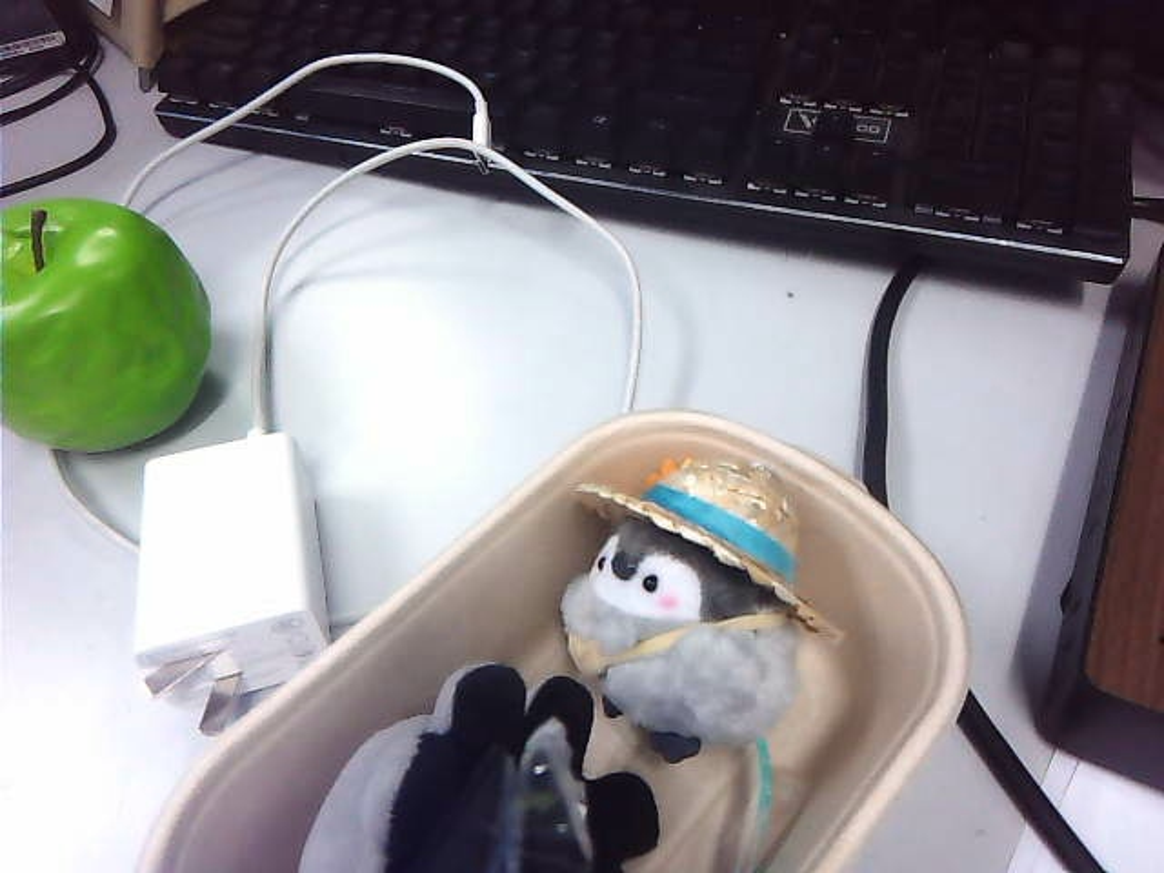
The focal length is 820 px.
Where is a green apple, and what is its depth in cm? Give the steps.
Pixel: (102, 301)
Opposite edges: (105, 202), (105, 450)
Size in the image = 450 - 202 = 248 px
Actual size ≈ 8.0 cm
Depth = focal length · actual size / size in the image = 820 · 8.0 / 248 = 26.5 cm
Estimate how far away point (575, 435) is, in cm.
29.0
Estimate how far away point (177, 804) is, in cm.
17.2
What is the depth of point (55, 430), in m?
0.261
